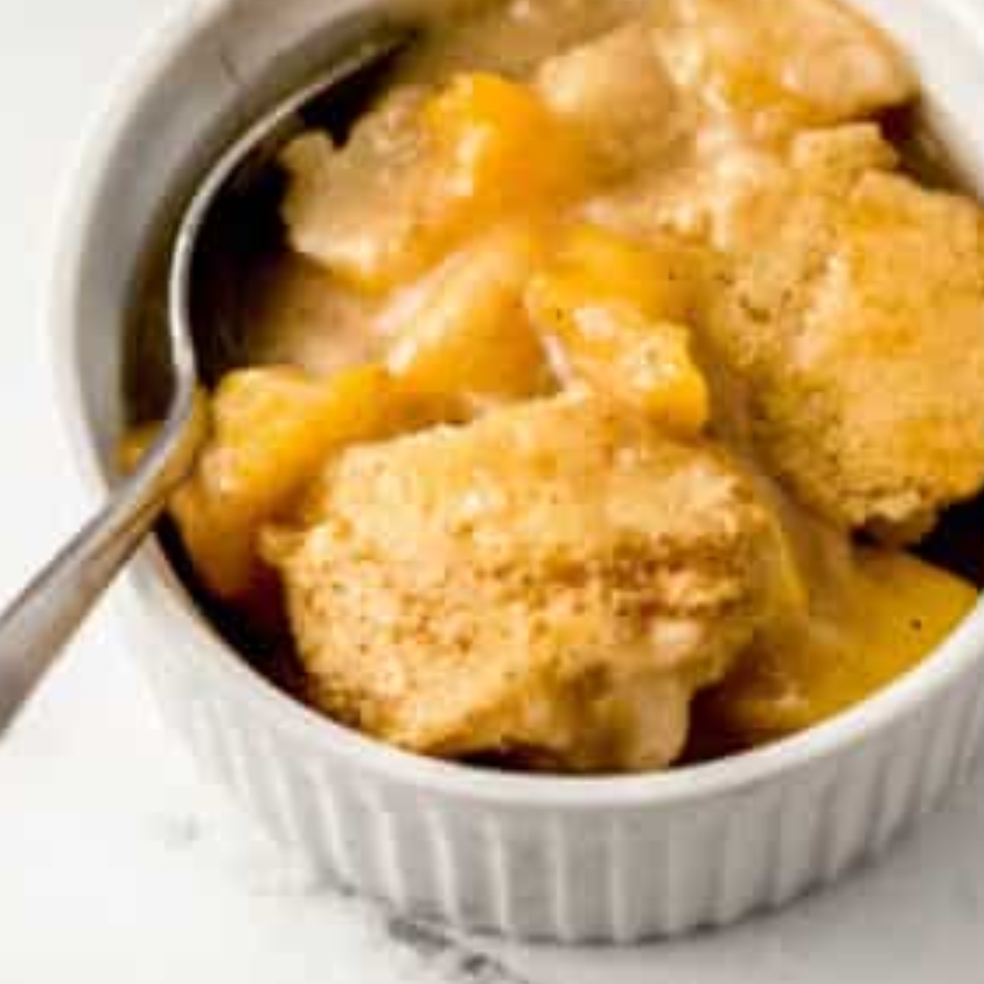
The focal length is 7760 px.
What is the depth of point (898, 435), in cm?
69.5
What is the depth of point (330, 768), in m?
0.681
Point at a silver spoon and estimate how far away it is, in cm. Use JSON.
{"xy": [36, 628], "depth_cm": 67.7}
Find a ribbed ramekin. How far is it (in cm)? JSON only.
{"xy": [660, 814], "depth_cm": 68.0}
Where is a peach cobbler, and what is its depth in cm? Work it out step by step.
Position in the image: (614, 383)
Edges: (274, 670), (908, 117)
Size in pixels = sqrt((908 - 274)^2 + (670 - 117)^2) = 841 px
Real size: about 7.5 cm
Distance from the camera = focal length * real size / size in pixels = 7760 * 7.5 / 841 = 69.2 cm
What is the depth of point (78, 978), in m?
0.720
